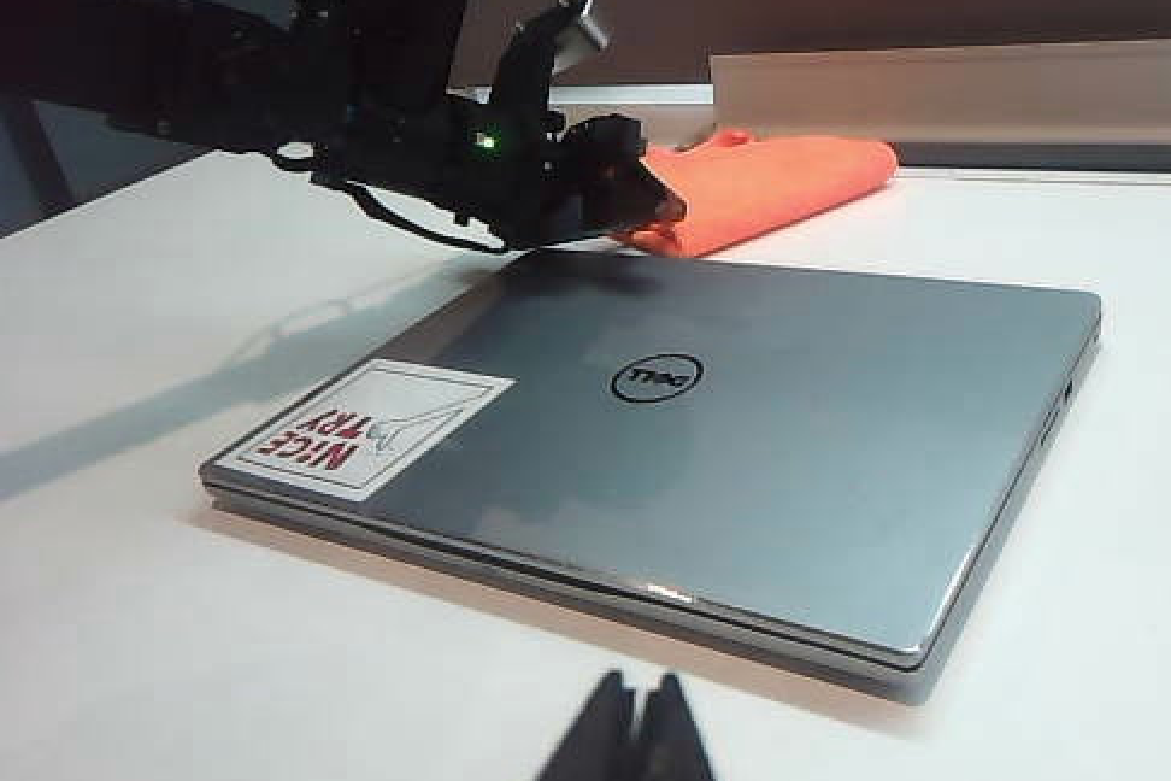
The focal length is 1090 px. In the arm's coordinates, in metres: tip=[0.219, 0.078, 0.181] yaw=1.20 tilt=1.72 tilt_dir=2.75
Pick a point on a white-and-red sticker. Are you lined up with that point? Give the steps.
White-and-red sticker: pixel (365, 427)
Where the gripper would land if it went straight down: below the picture
Gap right in the picture ≈ -0.179 m
Gap up in the picture ≈ 0.328 m
Picture right, in the arm's axes = (cos(yaw), sin(yaw)) = (cos(1.20), sin(1.20)) = (0.362, 0.932)
Picture up, in the arm's axes = (-sin(yaw), cos(yaw)) = (-0.932, 0.362)
Move = gap right * picture right + gap up * picture up = -0.179 * (0.362, 0.932) + 0.328 * (-0.932, 0.362) = (-0.370, -0.048) m
New position = tip + move = (0.219, 0.078) + (-0.370, -0.048) = (-0.151, 0.030) m
Distance to move = sqrt((-0.370)^2 + (-0.048)^2) = 0.373 m
Lined up (within 0.02 m)? 0.373 >= 0.02, so no
